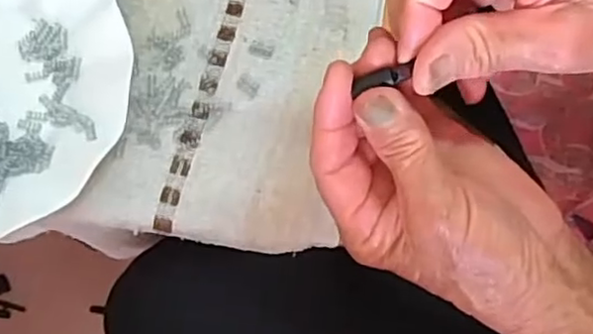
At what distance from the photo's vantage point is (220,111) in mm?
387

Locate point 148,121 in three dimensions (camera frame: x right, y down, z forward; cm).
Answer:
(-8.7, -2.7, 38.7)

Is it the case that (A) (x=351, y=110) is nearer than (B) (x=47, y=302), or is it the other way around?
(A) (x=351, y=110)

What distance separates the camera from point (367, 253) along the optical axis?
0.29 meters

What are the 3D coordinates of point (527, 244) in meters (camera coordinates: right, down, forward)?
(0.093, 0.031, 0.263)

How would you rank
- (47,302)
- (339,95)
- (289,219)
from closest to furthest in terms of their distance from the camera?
1. (339,95)
2. (289,219)
3. (47,302)

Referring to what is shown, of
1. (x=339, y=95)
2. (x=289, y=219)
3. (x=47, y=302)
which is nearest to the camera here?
(x=339, y=95)

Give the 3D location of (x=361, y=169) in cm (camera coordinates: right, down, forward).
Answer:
(2.8, 0.1, 27.8)

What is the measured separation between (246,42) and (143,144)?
0.09 m

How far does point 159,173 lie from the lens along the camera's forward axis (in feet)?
1.25

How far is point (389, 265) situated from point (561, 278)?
0.07 metres

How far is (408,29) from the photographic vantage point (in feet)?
0.83

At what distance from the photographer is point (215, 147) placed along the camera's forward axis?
383mm

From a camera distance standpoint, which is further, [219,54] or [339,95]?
[219,54]

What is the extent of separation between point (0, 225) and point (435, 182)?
0.24 m

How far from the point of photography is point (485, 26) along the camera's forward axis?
252 mm

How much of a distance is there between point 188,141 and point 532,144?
0.23 m

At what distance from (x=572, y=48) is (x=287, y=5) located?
0.20m

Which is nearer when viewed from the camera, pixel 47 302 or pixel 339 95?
pixel 339 95

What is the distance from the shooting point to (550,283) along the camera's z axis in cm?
27.1

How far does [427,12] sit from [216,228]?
0.599 ft

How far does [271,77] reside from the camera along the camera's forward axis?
39.3cm

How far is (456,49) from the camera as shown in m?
0.25
